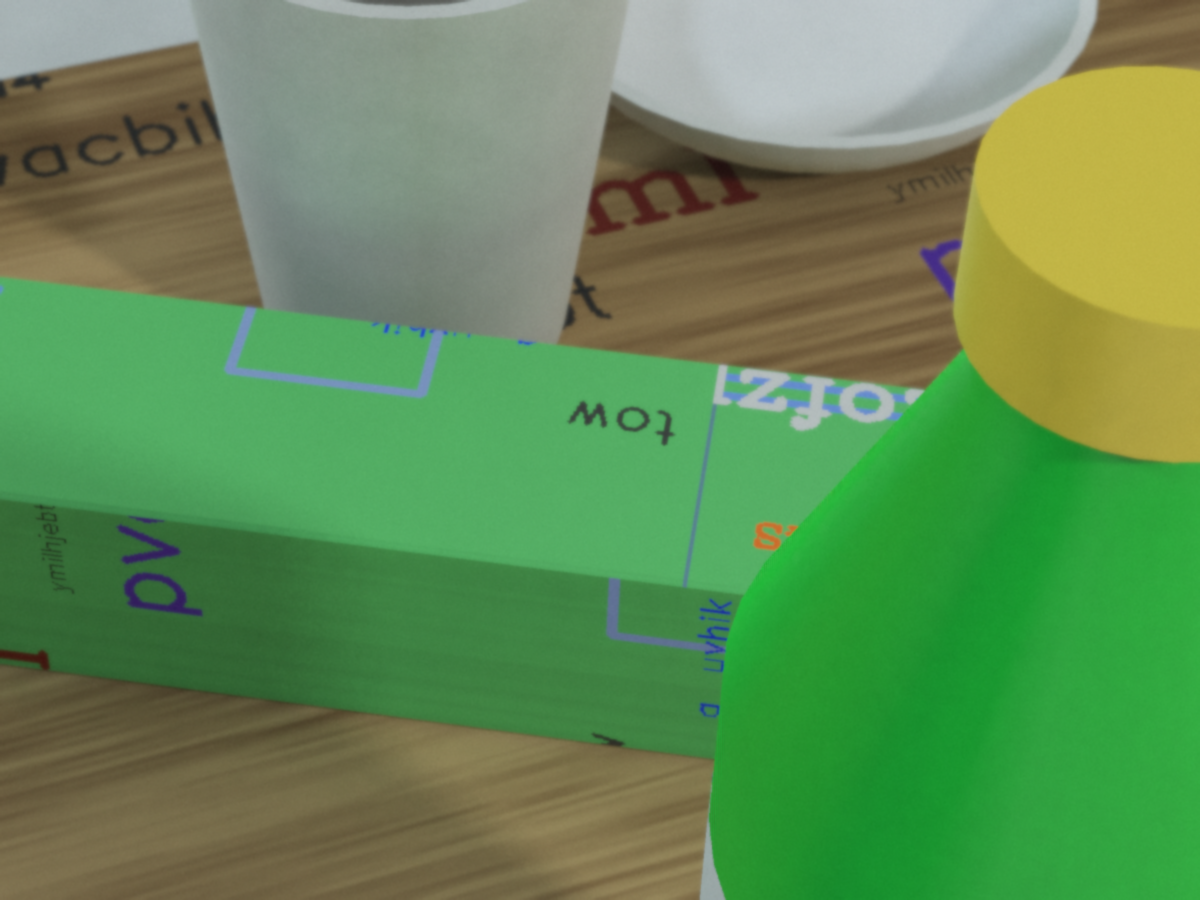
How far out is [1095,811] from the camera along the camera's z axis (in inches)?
8.52

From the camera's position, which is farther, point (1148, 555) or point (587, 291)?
point (587, 291)

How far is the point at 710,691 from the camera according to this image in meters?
0.394

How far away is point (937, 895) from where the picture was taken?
0.222 m

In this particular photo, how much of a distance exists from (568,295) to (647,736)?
92mm

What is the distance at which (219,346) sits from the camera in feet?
1.344

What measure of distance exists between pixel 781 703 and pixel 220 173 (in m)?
0.286

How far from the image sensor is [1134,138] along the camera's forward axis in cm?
20.7

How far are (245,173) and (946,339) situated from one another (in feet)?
0.406

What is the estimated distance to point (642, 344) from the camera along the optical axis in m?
0.468

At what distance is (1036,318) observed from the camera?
19.8 cm

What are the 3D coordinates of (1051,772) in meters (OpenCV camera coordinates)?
(0.035, 0.025, 0.216)

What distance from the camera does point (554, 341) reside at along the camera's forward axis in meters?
0.466

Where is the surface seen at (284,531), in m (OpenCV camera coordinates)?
(-0.044, 0.011, 0.384)

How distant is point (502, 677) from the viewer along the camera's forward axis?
0.399 meters

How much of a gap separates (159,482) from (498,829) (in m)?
0.069

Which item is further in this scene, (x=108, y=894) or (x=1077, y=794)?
(x=108, y=894)

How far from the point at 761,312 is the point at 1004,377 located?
0.272 meters

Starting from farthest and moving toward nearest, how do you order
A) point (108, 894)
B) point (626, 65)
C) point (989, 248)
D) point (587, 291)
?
point (626, 65) > point (587, 291) > point (108, 894) > point (989, 248)

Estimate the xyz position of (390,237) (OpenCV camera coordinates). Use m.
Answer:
(-0.032, -0.032, 0.422)

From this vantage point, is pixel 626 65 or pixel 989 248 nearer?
pixel 989 248

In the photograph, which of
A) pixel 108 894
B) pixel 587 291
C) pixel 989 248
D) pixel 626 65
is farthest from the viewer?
pixel 626 65

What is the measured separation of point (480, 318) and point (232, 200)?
7.3 centimetres
